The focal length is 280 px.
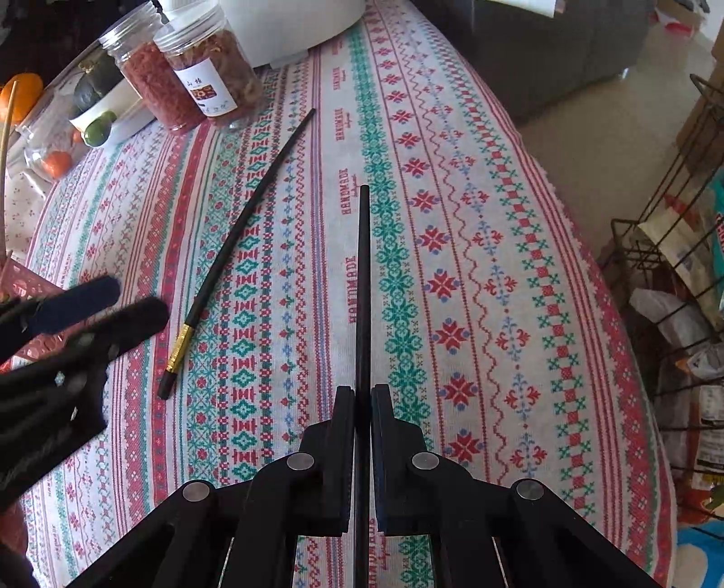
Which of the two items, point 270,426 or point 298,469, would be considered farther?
point 270,426

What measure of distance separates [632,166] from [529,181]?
0.667 meters

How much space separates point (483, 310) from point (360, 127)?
167 mm

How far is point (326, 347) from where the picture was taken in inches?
7.02

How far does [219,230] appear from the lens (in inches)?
8.71

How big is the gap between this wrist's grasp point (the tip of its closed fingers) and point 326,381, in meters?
0.048

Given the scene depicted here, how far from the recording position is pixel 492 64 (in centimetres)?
38.3

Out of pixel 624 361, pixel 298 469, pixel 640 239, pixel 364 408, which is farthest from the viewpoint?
pixel 640 239

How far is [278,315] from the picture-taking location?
0.622ft

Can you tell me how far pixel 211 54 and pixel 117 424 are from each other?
28.7 cm

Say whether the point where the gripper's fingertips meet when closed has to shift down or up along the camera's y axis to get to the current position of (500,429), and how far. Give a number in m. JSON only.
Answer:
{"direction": "down", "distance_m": 0.025}

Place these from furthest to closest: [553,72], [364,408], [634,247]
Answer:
1. [553,72]
2. [634,247]
3. [364,408]

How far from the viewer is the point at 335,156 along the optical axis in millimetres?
225

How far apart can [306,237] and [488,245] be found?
111 millimetres

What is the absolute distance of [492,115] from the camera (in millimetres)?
217

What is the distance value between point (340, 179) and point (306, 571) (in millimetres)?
242

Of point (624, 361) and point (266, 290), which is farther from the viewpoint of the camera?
point (266, 290)

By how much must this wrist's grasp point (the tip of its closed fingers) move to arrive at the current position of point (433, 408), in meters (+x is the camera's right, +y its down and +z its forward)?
(0.033, 0.015, 0.027)

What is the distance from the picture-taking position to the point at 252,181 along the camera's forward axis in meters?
0.233

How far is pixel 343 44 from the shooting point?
11.15 inches

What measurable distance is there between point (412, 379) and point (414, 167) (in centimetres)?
13.7

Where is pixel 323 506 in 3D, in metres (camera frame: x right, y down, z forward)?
(-0.009, 0.048, 0.068)

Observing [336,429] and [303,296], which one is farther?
[303,296]

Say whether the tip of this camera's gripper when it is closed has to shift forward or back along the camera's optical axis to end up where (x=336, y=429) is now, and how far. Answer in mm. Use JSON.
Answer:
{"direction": "back", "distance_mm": 35}

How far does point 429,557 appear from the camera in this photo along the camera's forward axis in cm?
12.7

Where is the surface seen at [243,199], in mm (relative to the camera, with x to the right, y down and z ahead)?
(-89, -78, 228)

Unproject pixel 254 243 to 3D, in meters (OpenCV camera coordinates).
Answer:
(-0.073, -0.040, 0.211)
